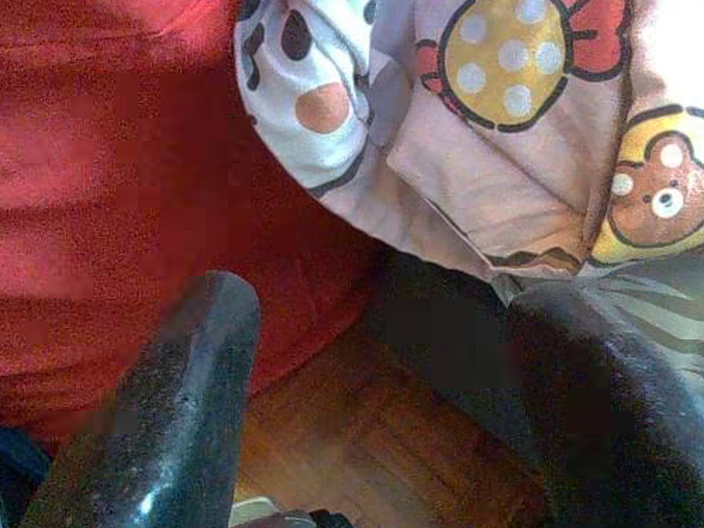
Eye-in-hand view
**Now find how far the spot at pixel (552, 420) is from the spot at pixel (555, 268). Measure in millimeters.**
I'd say 197 millimeters.

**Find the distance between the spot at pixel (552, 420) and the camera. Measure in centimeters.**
Maybe 9 centimeters.

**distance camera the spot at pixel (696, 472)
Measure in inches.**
About 2 inches.

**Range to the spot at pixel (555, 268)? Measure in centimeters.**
It's about 27 centimeters away.

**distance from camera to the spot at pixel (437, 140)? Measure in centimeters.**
About 29 centimeters from the camera.

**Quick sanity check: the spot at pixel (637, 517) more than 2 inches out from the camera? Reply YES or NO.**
YES.

